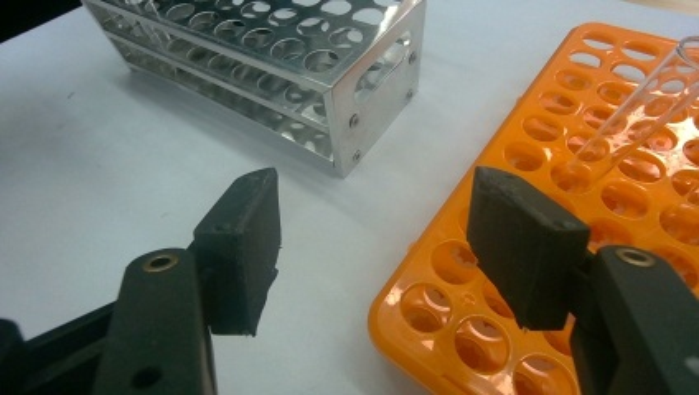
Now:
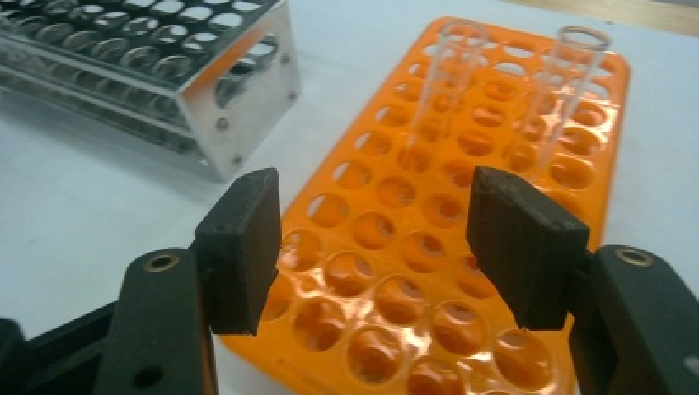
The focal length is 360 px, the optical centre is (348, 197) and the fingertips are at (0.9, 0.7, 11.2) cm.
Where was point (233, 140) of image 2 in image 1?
[358, 136]
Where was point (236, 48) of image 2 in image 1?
[379, 45]
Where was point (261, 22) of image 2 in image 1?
[402, 19]
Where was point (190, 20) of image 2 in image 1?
[330, 14]
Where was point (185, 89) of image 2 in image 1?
[334, 85]
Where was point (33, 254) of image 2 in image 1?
[166, 229]
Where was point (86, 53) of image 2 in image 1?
[235, 42]
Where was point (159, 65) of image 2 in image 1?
[305, 58]
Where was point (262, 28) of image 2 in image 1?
[403, 26]
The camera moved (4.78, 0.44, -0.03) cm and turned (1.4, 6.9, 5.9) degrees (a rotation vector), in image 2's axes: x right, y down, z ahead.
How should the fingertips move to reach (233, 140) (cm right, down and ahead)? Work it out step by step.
Match in image 1: (358, 136)
Lens distortion: small
Without the rotation = (358, 136) rotated by (-1.4, -6.9, -5.9) degrees = (309, 146)
Parallax in x = 309 - 233 = 76 px
Pixels from centre = 309 - 348 = -39 px
Depth = (focal length * move right - pixels from centre * move ahead) / parallax = (360 * 4.78 - (-39) * (-0.03)) / 76 = (1720.8 - 1.17) / 76 = 1719.63 / 76 = 22.6 cm
Right of the camera = (x - centre x) * depth / focal length = (233 - 348) * 22.6 / 360 = -7.2 cm
Down from the camera = (y - centre y) * depth / focal length = (140 - 197) * 22.6 / 360 = -3.6 cm
From the fingertips = (right, down, depth) - fingertips = (-7.2, -3.6, 22.6) - (0.9, 0.7, 11.2) = (-8.1, -4.3, 11.4) cm
Is that point where the fingertips would close? no
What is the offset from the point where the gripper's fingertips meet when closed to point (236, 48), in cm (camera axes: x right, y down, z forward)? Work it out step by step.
Match in image 1: (379, 45)
Lens distortion: small
Without the rotation = (379, 45) rotated by (-1.4, -6.9, -5.9) degrees = (320, 55)
Parallax in x = 320 - 236 = 84 px
Pixels from centre = 320 - 348 = -28 px
Depth = (focal length * move right - pixels from centre * move ahead) / parallax = (360 * 4.78 - (-28) * (-0.03)) / 84 = (1720.8 - 0.84) / 84 = 1719.96 / 84 = 20.5 cm
Right of the camera = (x - centre x) * depth / focal length = (236 - 348) * 20.5 / 360 = -6.4 cm
Down from the camera = (y - centre y) * depth / focal length = (48 - 197) * 20.5 / 360 = -8.5 cm
From the fingertips = (right, down, depth) - fingertips = (-6.4, -8.5, 20.5) - (0.9, 0.7, 11.2) = (-7.3, -9.2, 9.3) cm
Is that point where the fingertips would close? no
